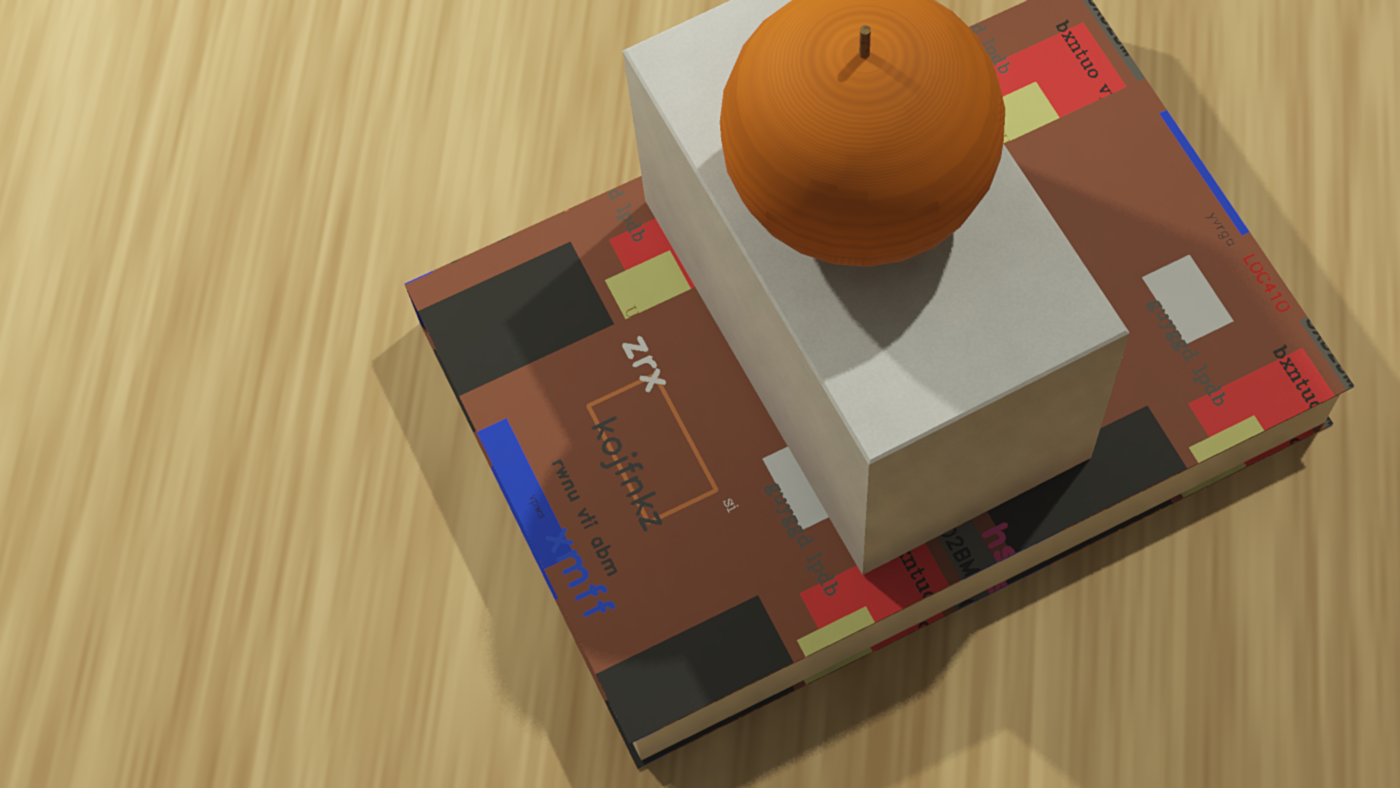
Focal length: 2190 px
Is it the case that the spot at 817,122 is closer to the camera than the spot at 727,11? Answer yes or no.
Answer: Yes
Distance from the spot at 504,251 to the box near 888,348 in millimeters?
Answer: Roughly 156 mm.
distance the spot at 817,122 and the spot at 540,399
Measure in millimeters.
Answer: About 165 mm apart.
